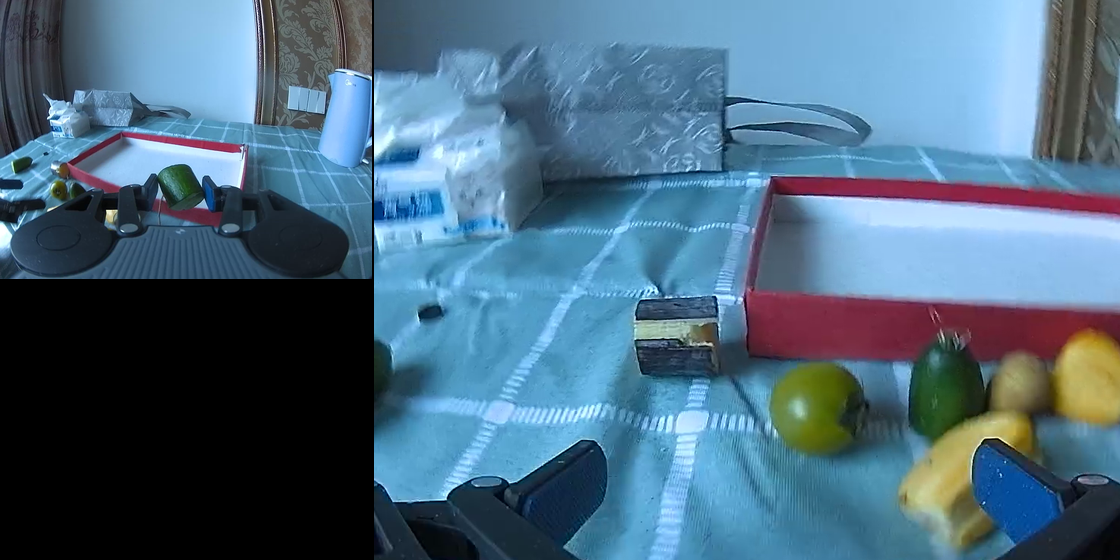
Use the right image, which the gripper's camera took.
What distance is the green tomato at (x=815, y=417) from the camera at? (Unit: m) 0.194m
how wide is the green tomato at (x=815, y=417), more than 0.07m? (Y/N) N
